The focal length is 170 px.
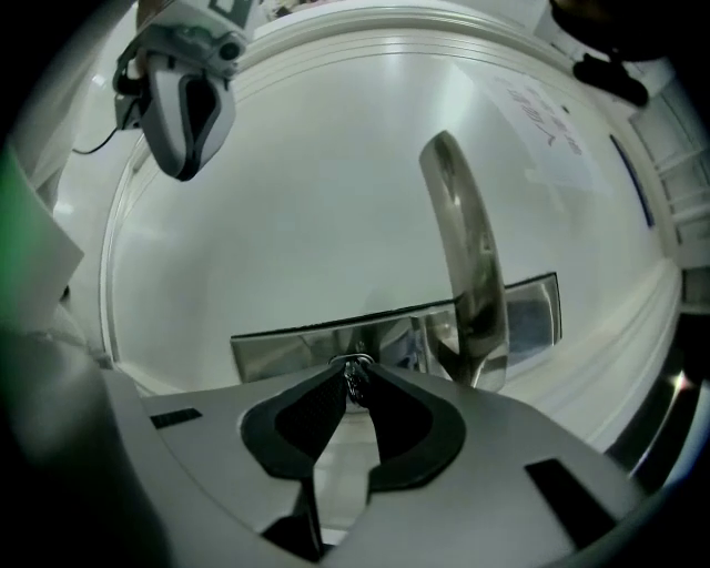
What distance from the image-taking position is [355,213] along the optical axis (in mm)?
135

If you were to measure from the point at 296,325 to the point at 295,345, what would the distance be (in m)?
0.017

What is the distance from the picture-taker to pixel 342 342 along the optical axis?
12.2 cm

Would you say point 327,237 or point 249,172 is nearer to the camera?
point 327,237

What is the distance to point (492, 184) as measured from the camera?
0.115 metres

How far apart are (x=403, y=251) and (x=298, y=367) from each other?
127mm

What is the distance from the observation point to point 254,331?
0.472ft

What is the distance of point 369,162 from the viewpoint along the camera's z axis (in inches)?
5.37

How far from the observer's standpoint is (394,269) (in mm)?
126

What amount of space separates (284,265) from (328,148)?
129 millimetres

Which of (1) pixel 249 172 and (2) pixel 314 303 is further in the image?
(1) pixel 249 172

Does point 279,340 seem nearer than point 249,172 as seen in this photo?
Yes

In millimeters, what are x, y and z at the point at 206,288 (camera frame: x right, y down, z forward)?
(-175, 8, 158)

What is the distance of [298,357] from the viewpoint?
0.419ft

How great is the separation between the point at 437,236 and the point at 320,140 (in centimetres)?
15.9

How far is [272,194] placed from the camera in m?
0.152

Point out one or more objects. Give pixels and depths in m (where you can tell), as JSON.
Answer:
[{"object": "steel lock plate", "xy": [277, 342], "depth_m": 0.134}, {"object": "key", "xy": [356, 379]}, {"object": "white door", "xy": [311, 200], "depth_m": 0.143}, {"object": "lever handle", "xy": [467, 244]}]

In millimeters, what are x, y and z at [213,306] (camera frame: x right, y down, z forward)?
(-162, 28, 155)
